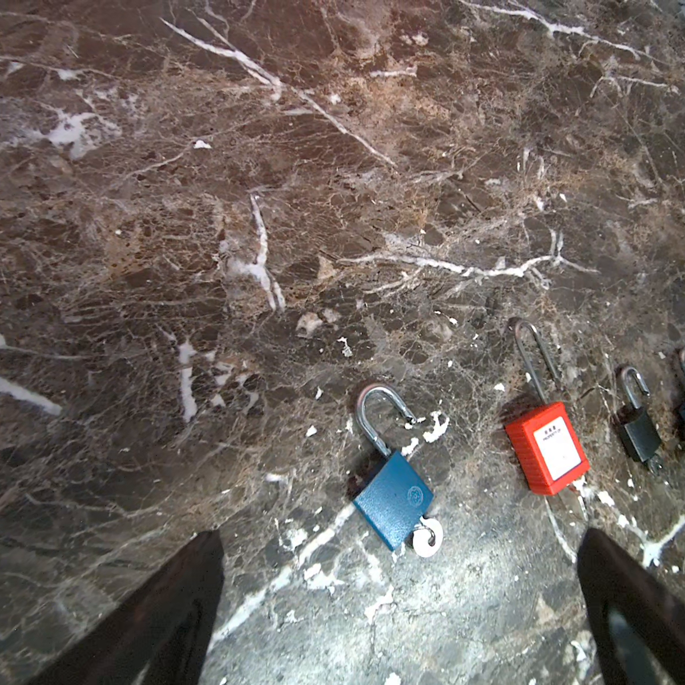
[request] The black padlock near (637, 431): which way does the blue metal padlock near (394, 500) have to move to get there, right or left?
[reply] right
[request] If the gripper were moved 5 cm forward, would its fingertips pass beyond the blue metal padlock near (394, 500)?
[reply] No.
